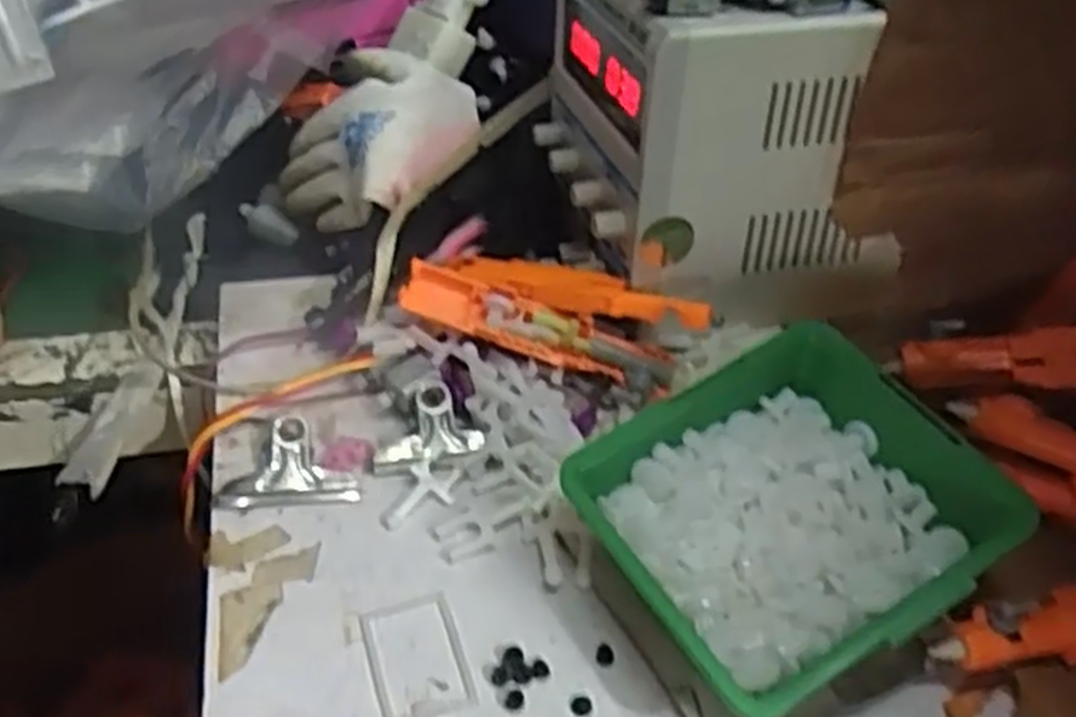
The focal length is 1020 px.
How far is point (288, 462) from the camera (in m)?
0.406
